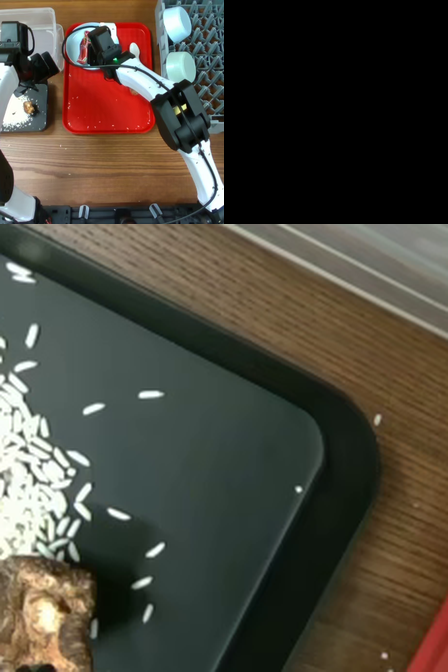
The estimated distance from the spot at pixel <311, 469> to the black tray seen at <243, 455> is 2.2 cm.
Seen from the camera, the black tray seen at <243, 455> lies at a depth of 20.3 cm.
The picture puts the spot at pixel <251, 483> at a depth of 20.5 cm.
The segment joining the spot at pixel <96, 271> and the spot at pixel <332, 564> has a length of 11.3 cm.
